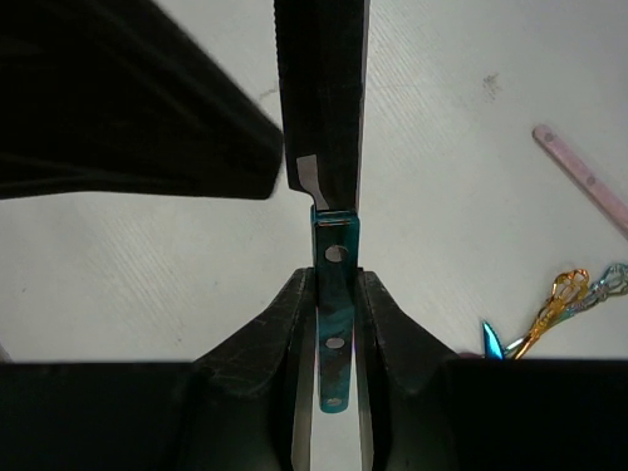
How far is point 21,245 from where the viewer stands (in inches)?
15.96

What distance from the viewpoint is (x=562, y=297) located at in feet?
1.230

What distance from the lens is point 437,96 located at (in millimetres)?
376

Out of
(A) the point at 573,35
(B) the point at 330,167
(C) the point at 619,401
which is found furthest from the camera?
(A) the point at 573,35

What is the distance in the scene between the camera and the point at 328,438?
0.398 metres

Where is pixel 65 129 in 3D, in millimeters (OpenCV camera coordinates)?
(-32, -14, 65)

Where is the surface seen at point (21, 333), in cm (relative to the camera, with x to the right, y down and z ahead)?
(-23.5, 7.9, 41.0)

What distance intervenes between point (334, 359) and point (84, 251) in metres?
0.321

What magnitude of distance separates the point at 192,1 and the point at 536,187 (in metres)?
0.307

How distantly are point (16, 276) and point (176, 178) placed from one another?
400 mm

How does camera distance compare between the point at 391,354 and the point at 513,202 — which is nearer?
the point at 391,354

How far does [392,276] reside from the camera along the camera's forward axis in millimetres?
387

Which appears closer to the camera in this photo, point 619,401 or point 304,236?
point 619,401

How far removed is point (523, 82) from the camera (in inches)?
14.60

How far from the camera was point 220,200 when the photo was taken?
1.291 ft

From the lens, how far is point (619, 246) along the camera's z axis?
374 millimetres

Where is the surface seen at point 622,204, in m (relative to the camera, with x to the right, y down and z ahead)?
(0.237, -0.024, 0.367)

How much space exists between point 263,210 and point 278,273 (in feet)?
0.166

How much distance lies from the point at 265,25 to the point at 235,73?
1.74 inches

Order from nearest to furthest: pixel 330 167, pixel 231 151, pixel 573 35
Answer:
pixel 231 151
pixel 330 167
pixel 573 35

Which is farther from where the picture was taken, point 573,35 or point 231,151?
point 573,35

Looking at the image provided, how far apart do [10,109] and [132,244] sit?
354 mm

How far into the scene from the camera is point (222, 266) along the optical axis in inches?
15.58
